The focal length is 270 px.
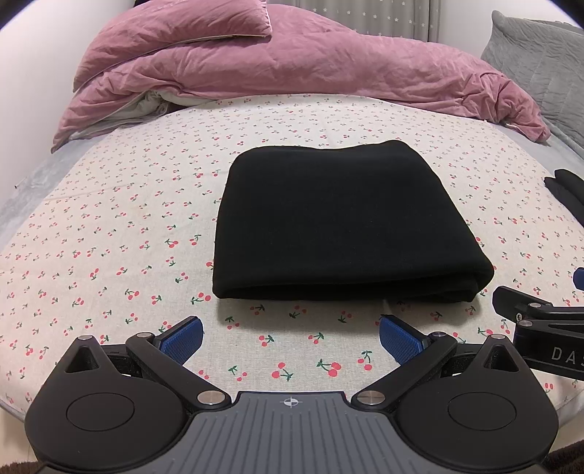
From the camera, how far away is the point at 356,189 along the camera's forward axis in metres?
0.252

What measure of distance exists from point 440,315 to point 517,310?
0.308 feet

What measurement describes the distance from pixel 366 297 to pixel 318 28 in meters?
0.834

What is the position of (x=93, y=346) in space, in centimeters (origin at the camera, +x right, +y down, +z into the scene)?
(-7.0, 3.3, 7.1)

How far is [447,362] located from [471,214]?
12.56 inches

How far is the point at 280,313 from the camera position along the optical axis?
0.222 meters

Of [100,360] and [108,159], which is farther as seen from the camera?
[108,159]

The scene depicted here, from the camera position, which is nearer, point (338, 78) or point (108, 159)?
point (108, 159)

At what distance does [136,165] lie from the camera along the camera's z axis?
0.440 metres

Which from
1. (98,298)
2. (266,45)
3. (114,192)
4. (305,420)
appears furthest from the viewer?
(266,45)

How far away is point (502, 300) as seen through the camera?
0.137 m

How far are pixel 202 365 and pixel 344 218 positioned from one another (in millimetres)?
167

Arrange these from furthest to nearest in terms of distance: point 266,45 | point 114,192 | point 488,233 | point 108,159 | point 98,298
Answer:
point 266,45 → point 108,159 → point 114,192 → point 488,233 → point 98,298

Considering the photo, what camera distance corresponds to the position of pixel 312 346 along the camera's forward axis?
201 millimetres

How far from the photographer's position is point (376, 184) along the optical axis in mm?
260

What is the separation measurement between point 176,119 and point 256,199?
55.9cm

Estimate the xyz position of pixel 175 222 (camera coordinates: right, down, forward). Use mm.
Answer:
(-144, -35, 308)

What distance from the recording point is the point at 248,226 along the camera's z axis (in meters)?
0.220

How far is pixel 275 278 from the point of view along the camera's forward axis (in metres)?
0.192

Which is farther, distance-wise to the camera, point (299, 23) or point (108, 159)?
point (299, 23)

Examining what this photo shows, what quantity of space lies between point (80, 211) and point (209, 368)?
1.181 ft

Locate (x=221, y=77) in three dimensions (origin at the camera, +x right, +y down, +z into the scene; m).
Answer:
(-0.188, -0.458, 0.588)

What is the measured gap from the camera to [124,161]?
1.517 feet
